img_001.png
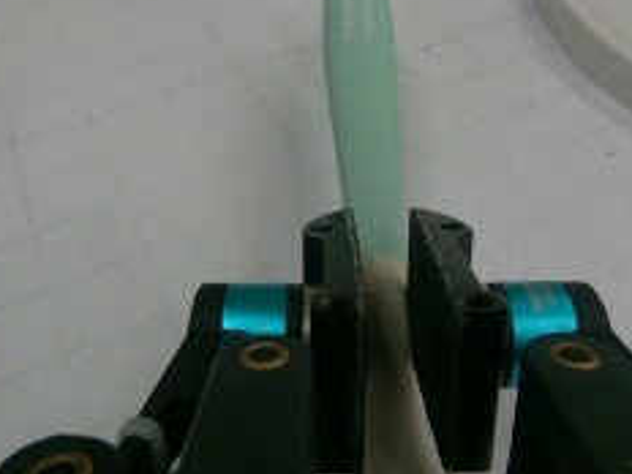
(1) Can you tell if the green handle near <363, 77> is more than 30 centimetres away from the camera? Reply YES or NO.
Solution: NO.
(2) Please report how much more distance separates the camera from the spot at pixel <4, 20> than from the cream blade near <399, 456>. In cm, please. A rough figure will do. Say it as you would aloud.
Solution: Thirteen centimetres.
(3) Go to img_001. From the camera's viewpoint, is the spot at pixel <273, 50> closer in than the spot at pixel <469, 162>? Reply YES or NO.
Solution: NO.
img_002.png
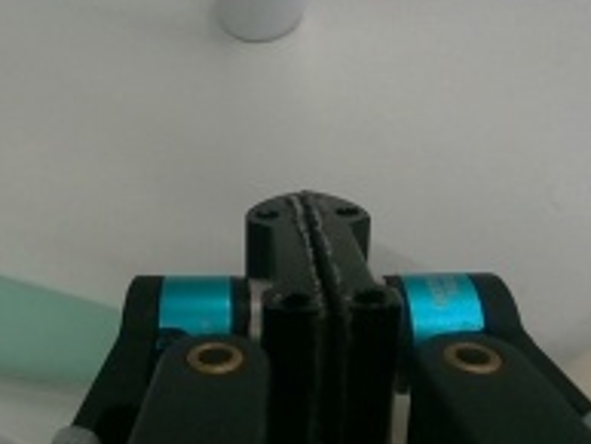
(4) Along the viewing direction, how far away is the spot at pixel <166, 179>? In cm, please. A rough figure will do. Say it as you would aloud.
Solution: Fourteen centimetres.
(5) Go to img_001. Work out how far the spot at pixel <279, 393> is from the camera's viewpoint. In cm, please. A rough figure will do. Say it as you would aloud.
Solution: Six centimetres.
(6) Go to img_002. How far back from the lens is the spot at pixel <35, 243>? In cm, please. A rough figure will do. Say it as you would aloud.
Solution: Thirteen centimetres.
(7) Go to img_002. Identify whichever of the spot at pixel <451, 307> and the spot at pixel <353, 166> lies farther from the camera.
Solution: The spot at pixel <353, 166>.
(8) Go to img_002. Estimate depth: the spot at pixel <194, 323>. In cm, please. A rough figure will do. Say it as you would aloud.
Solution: Eight centimetres.
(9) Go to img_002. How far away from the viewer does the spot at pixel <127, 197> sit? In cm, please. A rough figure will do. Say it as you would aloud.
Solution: Thirteen centimetres.
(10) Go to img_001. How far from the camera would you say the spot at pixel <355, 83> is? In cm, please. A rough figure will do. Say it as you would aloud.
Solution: Thirteen centimetres.
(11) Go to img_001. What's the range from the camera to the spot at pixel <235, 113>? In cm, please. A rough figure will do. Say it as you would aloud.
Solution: Eighteen centimetres.
